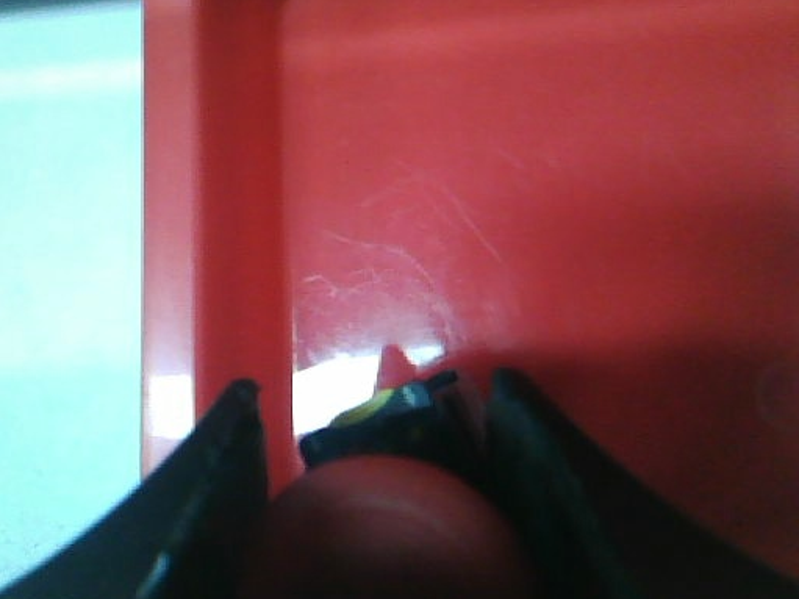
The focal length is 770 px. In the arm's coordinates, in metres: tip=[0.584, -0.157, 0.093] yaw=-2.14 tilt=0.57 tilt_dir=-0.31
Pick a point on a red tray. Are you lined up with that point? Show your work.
Red tray: pixel (577, 183)
Where the gripper would land: (388, 437)
Offset right in the image ≈ 0.037 m
Offset up in the image ≈ 0.052 m
Image right, in the arm's axes = (cos(yaw), sin(yaw)) = (cos(-2.14), sin(-2.14)) = (-0.539, -0.842)
Image up, in the arm's axes = (-sin(yaw), cos(yaw)) = (0.842, -0.539)
Move = offset right × image right + offset up × image up = 0.037 × (-0.539, -0.842) + 0.052 × (0.842, -0.539) = (0.024, -0.059) m
New position = tip + move = (0.584, -0.157) + (0.024, -0.059) = (0.608, -0.216) m
Distance to move = √(0.024² + (-0.059)²) = 0.064 m
Lined up (within 0.02 m)? 0.064 ≥ 0.02, so no
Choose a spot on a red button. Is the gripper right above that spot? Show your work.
Red button: pixel (399, 540)
Where the gripper would land: (388, 437)
Offset right in the image ≈ 0.005 m
Offset up in the image ≈ -0.010 m
Image right, in the arm's axes = (cos(yaw), sin(yaw)) = (cos(-2.14), sin(-2.14)) = (-0.539, -0.842)
Image up, in the arm's axes = (-sin(yaw), cos(yaw)) = (0.842, -0.539)
Move = offset right × image right + offset up × image up = 0.005 × (-0.539, -0.842) + (-0.010) × (0.842, -0.539) = (-0.011, 0.001) m
New position = tip + move = (0.584, -0.157) + (-0.011, 0.001) = (0.573, -0.156) m
Distance to move = √((-0.011)² + 0.001²) = 0.011 m
Lined up (within 0.02 m)? 0.011 < 0.02, so yes
